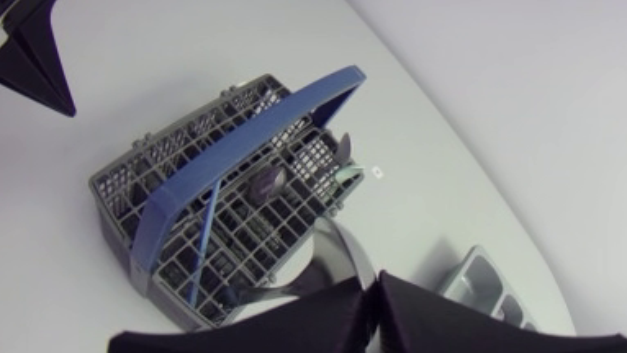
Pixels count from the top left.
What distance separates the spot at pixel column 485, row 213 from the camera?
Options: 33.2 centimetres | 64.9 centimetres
64.9 centimetres
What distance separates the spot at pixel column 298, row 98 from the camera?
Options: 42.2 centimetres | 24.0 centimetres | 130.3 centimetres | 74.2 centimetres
24.0 centimetres
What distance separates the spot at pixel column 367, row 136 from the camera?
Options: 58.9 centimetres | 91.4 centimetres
58.9 centimetres
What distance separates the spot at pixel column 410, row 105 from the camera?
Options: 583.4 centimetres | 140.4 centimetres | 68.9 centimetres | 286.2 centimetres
68.9 centimetres
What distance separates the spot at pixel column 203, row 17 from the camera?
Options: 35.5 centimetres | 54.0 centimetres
54.0 centimetres
